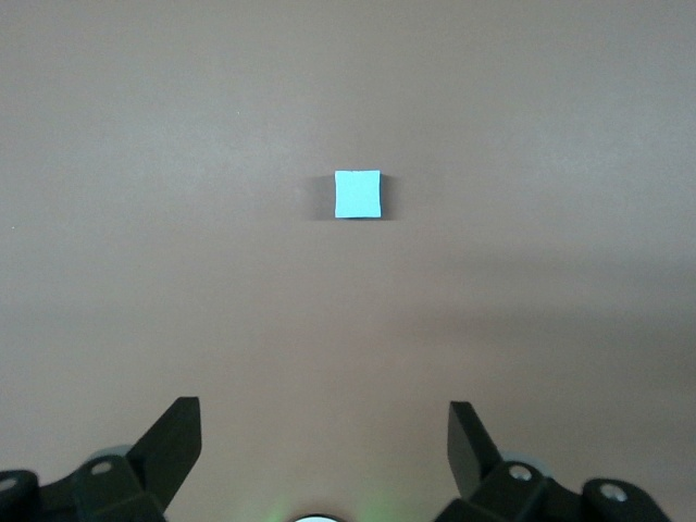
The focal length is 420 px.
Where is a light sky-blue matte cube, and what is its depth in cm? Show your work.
Location: (356, 185)
Edge pixels: (358, 171), (358, 216)
Span in the image = 216 - 171 = 45 px
Real span ≈ 5.9 cm
Distance from the camera = focal length * real span / span in the image = 420 * 5.9 / 45 = 55.1 cm
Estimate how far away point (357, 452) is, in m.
0.663
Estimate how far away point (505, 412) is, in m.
0.645
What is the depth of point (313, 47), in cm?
58.0
